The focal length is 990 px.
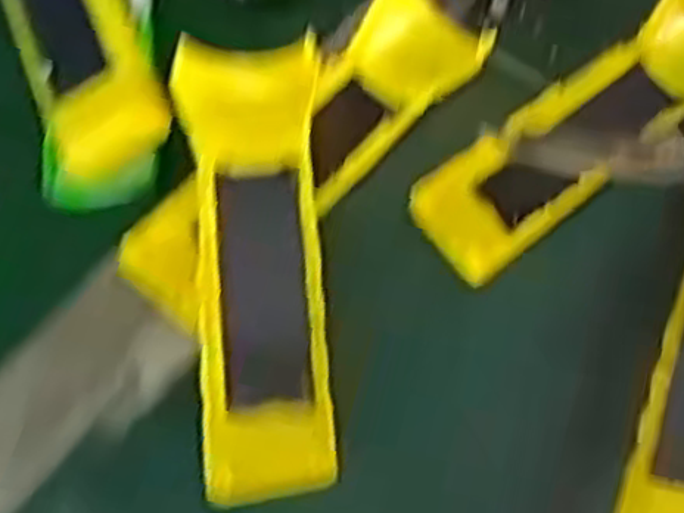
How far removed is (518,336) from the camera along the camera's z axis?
1.669ft

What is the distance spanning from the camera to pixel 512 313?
0.508 meters

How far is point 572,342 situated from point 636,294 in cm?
4.1

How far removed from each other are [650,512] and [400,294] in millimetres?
205

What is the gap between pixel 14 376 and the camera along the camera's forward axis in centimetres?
41.0

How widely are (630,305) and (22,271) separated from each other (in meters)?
0.281

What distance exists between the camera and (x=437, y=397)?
512 mm

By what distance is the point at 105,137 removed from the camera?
40.7 cm

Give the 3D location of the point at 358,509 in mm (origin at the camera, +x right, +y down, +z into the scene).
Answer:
(12, 119, 505)

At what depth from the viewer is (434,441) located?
51.0 centimetres

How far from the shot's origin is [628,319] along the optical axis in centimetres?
49.9

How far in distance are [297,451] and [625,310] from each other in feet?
0.684

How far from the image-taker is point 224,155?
392mm

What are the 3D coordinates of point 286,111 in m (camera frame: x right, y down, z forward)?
(-0.019, -0.057, 0.398)

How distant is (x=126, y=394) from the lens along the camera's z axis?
0.398 metres

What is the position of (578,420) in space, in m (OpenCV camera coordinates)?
(0.121, 0.084, 0.504)

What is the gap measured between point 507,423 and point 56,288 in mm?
218

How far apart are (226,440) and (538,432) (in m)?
0.198
